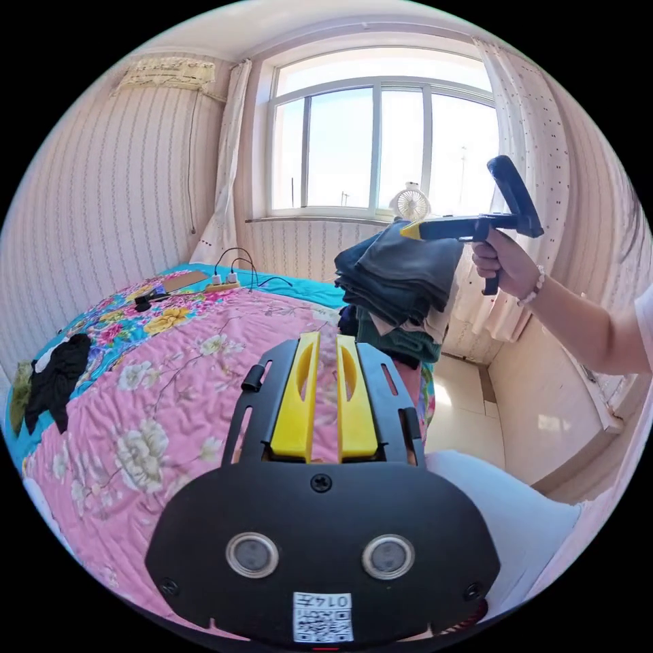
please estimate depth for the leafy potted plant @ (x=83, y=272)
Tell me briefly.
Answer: I don't see a leafy potted plant.
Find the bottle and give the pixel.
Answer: I don't see any bottle in this image.
